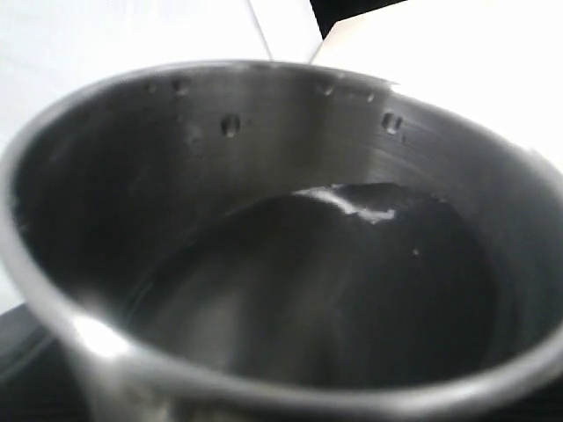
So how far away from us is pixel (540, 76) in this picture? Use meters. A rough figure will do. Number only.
0.46
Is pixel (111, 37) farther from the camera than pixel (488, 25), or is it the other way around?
pixel (488, 25)
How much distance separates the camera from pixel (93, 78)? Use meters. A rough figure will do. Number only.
0.45
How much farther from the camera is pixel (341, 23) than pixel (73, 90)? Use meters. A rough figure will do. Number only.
0.45
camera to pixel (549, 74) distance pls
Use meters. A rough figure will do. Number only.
0.46
